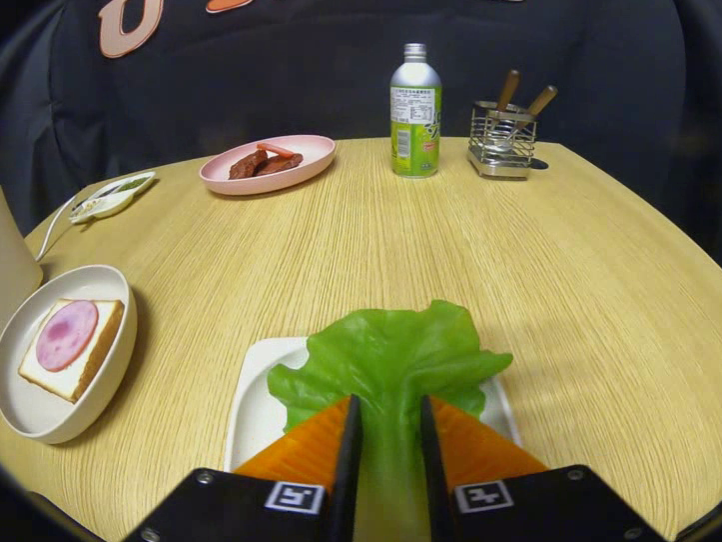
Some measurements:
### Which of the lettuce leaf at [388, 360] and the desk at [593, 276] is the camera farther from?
desk

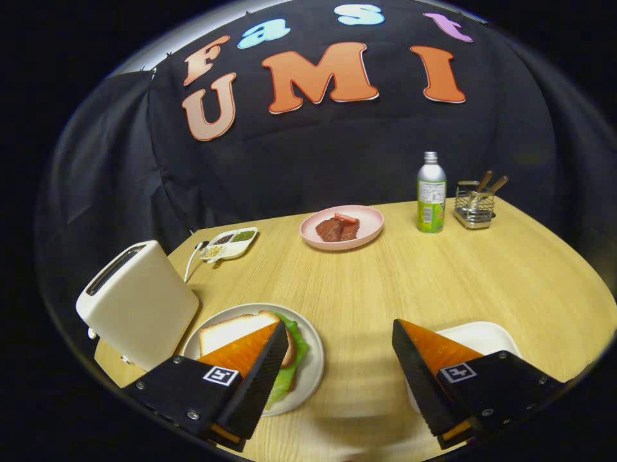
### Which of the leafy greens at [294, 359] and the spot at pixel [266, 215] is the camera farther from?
spot at pixel [266, 215]

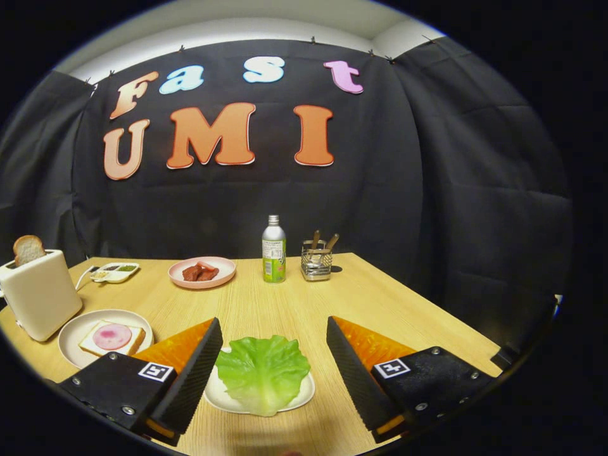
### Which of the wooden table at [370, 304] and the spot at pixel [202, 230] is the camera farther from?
spot at pixel [202, 230]

